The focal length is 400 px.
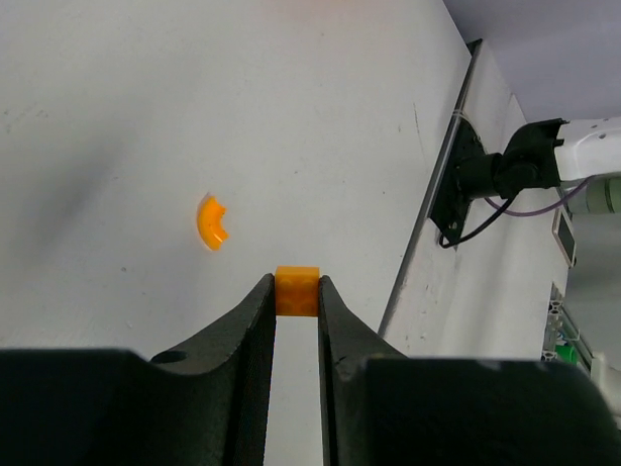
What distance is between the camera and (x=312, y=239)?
0.40 meters

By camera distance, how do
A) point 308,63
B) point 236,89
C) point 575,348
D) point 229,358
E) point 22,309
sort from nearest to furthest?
point 229,358 → point 22,309 → point 236,89 → point 308,63 → point 575,348

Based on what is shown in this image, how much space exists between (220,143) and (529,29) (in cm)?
61.2

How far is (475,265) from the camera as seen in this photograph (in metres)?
0.65

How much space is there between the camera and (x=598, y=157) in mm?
447

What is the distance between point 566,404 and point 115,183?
0.972ft

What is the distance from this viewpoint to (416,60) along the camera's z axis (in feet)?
1.82

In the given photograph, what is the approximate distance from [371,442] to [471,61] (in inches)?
29.99

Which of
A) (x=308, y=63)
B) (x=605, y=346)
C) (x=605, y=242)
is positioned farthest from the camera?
(x=605, y=346)

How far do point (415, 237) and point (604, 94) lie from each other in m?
0.50

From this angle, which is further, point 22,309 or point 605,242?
point 605,242

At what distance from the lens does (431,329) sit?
532 mm

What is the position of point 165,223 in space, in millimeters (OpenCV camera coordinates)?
(-110, -7, 300)

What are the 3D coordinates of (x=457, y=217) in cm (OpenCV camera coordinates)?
(22.0, -2.3, 58.6)

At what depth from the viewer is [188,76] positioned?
320 mm

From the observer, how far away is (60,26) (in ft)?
0.85

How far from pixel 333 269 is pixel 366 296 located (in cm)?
6.1

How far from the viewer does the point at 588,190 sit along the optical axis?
0.97m

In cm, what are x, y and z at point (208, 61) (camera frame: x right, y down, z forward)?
(-8.6, -14.5, 33.3)

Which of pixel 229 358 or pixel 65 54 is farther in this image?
pixel 65 54

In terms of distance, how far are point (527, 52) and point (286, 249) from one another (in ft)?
2.02

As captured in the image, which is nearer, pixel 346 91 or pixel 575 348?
pixel 346 91

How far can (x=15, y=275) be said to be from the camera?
9.31 inches
